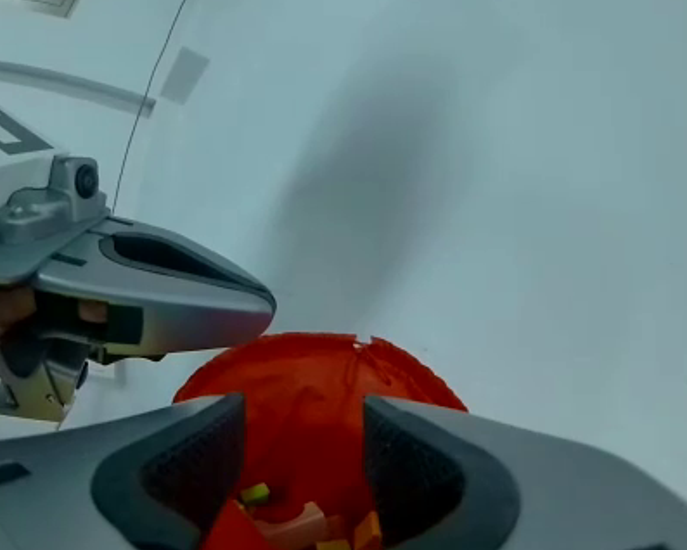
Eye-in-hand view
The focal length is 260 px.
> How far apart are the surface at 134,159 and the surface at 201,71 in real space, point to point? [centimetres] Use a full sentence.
The distance of the surface at 134,159 from the surface at 201,71 is about 40.1 centimetres.
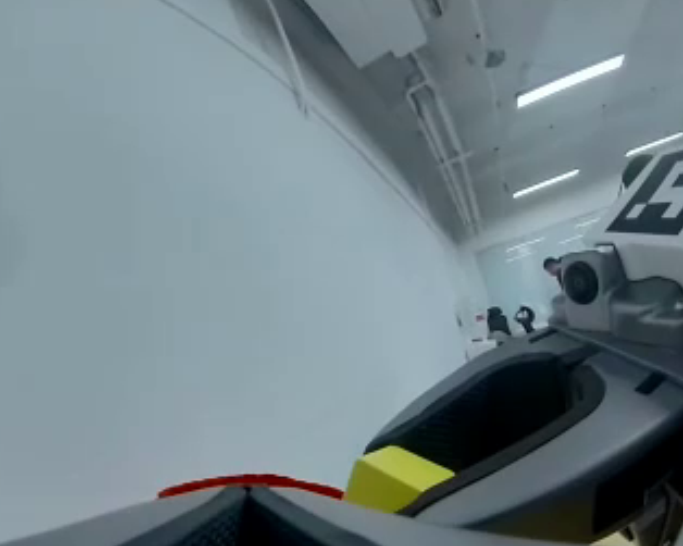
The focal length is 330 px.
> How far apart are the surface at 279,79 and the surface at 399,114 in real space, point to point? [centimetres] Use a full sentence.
The distance of the surface at 279,79 from the surface at 399,114 is about 210.7 centimetres.
